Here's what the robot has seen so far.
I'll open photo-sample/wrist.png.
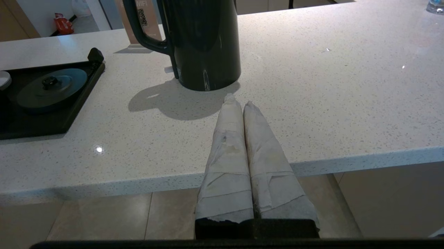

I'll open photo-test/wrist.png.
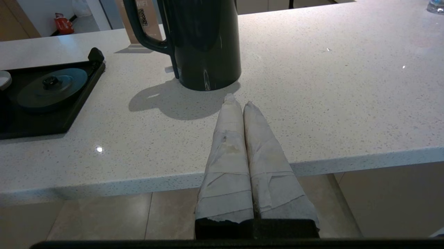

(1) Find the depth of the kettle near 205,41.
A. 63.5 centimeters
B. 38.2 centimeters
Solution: B. 38.2 centimeters
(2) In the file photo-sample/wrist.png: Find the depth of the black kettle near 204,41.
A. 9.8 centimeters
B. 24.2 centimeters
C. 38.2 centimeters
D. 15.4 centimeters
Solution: C. 38.2 centimeters
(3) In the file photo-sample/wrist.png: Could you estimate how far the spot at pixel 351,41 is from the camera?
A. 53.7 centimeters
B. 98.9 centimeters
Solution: A. 53.7 centimeters
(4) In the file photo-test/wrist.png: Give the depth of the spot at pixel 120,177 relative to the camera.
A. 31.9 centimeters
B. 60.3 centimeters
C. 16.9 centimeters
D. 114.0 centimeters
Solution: A. 31.9 centimeters
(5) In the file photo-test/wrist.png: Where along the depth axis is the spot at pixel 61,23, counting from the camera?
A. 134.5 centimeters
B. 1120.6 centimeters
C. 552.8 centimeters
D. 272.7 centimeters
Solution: D. 272.7 centimeters
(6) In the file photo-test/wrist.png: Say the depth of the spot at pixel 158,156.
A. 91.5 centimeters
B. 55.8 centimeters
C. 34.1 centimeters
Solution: C. 34.1 centimeters
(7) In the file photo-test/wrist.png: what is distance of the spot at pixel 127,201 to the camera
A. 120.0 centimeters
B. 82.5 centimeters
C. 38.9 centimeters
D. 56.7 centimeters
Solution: A. 120.0 centimeters
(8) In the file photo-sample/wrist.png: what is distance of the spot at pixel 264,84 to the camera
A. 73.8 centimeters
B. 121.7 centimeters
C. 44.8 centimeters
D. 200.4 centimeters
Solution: C. 44.8 centimeters
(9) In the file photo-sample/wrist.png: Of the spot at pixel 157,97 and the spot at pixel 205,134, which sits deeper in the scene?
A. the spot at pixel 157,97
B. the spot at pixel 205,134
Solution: A. the spot at pixel 157,97
